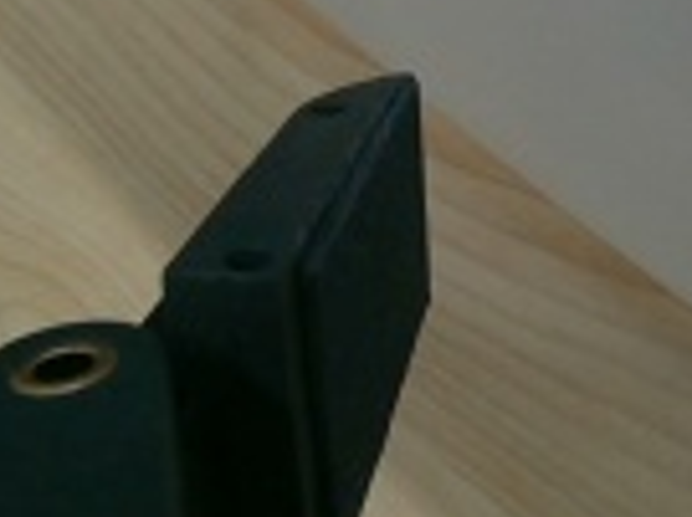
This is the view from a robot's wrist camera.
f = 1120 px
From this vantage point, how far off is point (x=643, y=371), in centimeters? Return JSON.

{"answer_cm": 26.8}

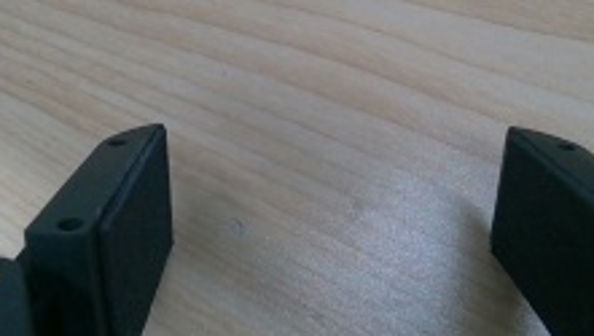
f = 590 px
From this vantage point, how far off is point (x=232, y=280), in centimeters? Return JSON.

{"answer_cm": 10.3}

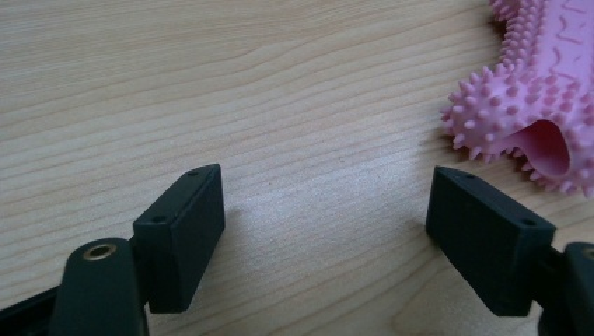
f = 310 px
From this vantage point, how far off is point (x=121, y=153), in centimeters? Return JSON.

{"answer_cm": 12.1}

